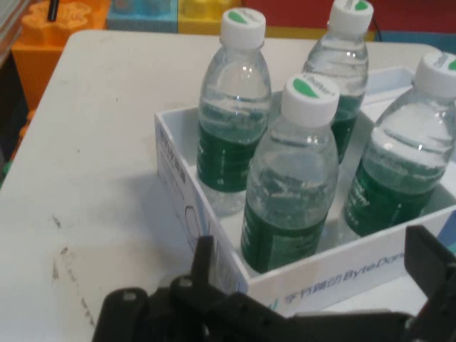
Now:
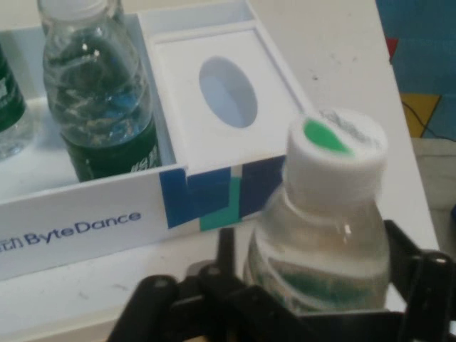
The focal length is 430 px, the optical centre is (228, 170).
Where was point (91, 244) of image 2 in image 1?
[377, 276]
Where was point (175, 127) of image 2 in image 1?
hidden
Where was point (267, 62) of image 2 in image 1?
out of view
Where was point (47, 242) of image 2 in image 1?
[356, 276]
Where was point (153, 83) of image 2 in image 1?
hidden
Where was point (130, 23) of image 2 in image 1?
hidden
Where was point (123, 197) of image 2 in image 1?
hidden
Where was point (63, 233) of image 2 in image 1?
[370, 266]
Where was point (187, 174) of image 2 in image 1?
out of view
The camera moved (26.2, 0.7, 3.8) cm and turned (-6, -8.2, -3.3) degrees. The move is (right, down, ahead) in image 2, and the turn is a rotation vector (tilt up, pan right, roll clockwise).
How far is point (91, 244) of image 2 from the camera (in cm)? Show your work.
Same point in image 1: (377, 276)
Lens distortion: small
With the camera's turn undone = (377, 276) rotated by (6, 8.2, 3.3) degrees = (440, 245)
Parallax in x = 440 - 91 = 349 px
Pixels from centre = 440 - 228 = 212 px
Depth = (focal length × move right - pixels from centre × move ahead) / parallax = (430 × 26.2 - 212 × 3.8) / 349 = (11266 - 805.6) / 349 = 10460.4 / 349 = 30.0 cm
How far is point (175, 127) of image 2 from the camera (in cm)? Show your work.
Same point in image 1: hidden, so can't triangulate
Depth by eye ≈ 30.2 cm
